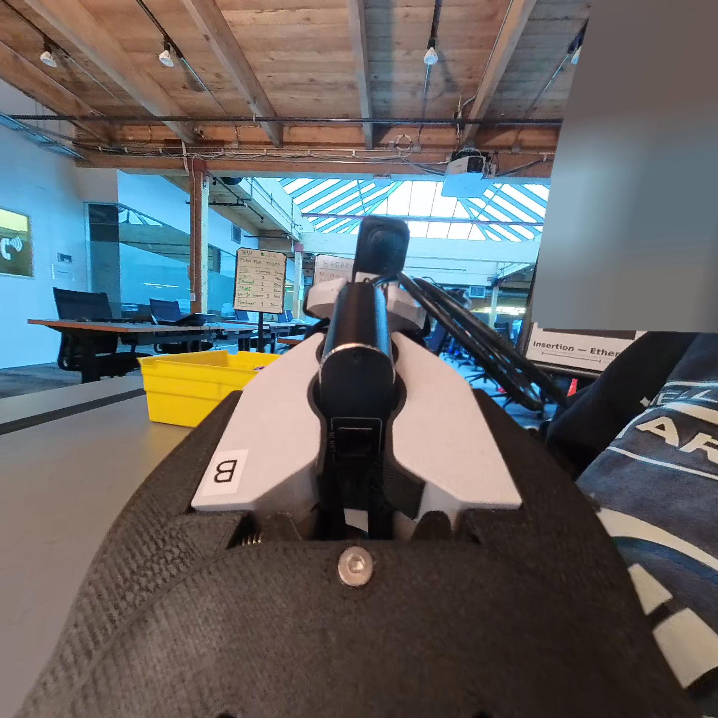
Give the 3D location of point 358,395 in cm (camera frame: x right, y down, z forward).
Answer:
(0.0, 1.1, 8.9)

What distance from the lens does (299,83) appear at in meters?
3.337

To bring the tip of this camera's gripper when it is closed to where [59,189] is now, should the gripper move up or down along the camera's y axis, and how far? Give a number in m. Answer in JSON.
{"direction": "up", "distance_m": 2.394}

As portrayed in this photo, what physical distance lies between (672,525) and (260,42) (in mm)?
4248

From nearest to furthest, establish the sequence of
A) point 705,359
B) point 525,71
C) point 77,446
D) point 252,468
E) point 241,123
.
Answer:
point 252,468 < point 705,359 < point 77,446 < point 525,71 < point 241,123

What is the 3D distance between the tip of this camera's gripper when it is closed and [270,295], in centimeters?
155.6

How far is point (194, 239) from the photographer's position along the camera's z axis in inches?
174.54

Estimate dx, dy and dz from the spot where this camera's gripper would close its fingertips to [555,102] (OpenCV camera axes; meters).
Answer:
(2.128, -2.766, 3.118)

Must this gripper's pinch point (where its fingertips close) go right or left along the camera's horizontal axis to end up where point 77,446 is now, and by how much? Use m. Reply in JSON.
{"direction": "left", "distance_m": 0.356}

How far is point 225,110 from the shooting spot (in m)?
3.852

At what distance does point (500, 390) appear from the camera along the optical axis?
12.482 feet

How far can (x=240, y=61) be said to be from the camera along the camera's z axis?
9.736ft

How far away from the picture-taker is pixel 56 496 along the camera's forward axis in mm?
282

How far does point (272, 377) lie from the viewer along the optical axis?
0.324ft

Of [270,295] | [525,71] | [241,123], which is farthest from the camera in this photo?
[241,123]

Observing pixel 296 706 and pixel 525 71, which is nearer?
pixel 296 706

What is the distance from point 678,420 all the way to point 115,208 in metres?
6.384

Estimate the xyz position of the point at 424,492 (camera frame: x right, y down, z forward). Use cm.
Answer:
(1.5, 3.0, 6.7)

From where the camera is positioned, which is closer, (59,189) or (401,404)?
(401,404)

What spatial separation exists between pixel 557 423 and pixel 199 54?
4.559m

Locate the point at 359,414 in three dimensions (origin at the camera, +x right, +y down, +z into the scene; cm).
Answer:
(0.0, 1.7, 9.2)

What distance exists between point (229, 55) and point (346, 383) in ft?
13.383

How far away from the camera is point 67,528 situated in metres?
0.241

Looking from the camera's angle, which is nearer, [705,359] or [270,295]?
[705,359]

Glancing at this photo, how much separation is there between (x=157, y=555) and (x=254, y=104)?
14.615ft

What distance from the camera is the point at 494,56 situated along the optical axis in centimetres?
261.9

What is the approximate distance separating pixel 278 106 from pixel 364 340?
4.859m
